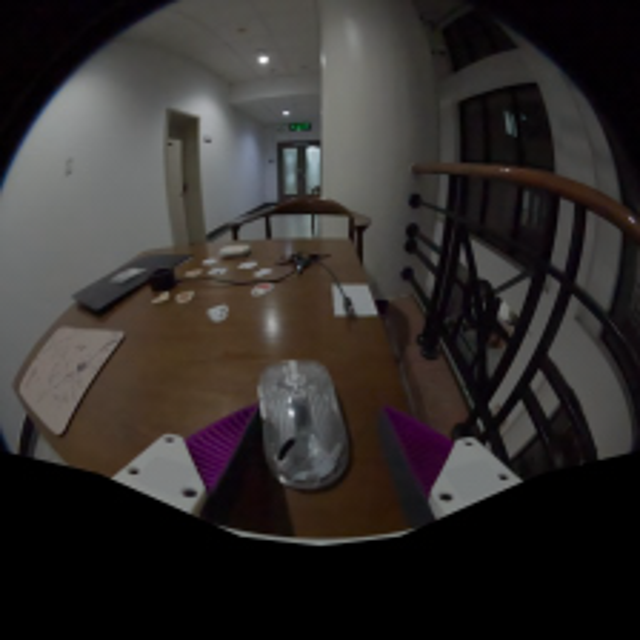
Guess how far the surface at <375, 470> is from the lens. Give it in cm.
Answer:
15.9 centimetres or so.
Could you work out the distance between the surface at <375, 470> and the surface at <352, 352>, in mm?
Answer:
That's roughly 141 millimetres.
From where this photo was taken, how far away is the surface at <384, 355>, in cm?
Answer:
Looks like 27.3 centimetres.
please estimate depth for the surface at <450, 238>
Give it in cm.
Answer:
That's 94.3 centimetres.
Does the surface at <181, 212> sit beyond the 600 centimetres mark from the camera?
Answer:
no
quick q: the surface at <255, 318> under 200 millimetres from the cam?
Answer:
no
